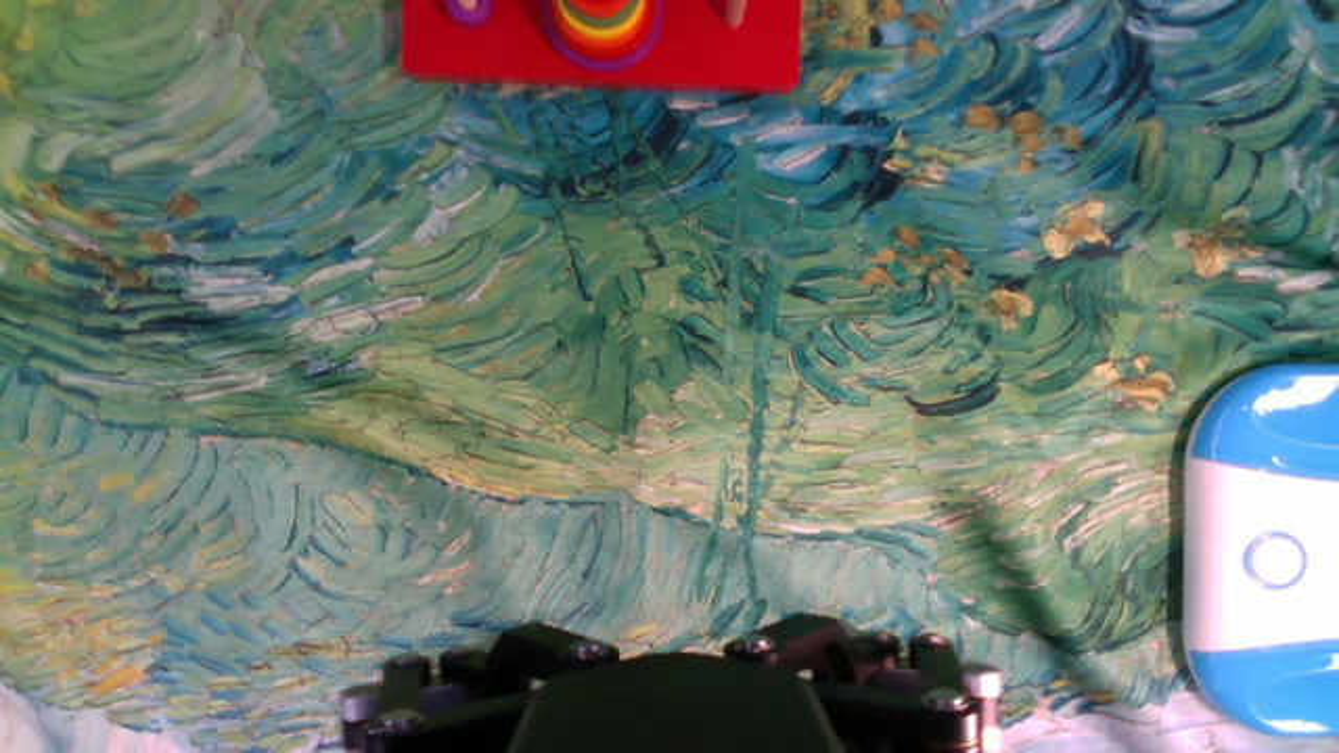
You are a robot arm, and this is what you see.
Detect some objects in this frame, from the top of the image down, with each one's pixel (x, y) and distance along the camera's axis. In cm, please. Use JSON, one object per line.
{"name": "red toy board", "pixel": [695, 49], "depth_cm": 43.6}
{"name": "blue and white case", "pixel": [1262, 486], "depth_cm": 43.0}

